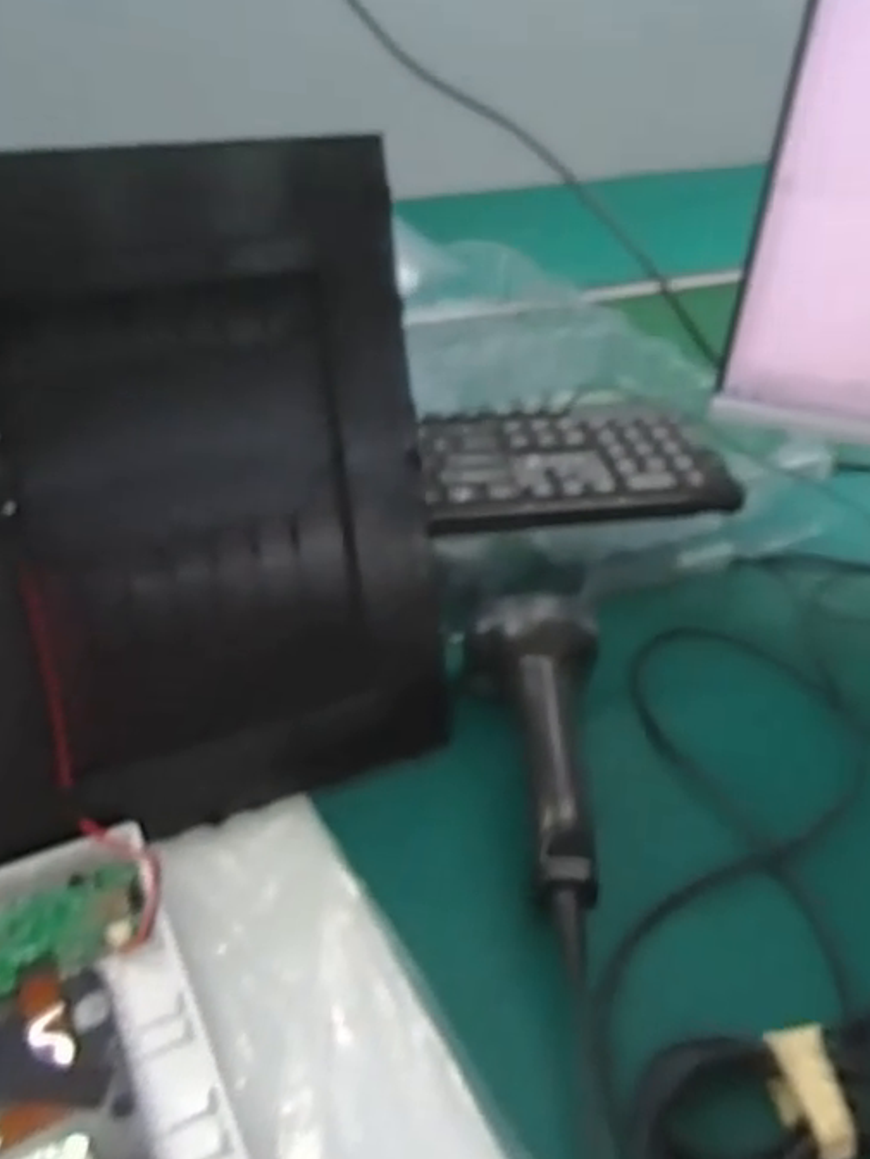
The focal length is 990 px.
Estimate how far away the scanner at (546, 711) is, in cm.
47.3
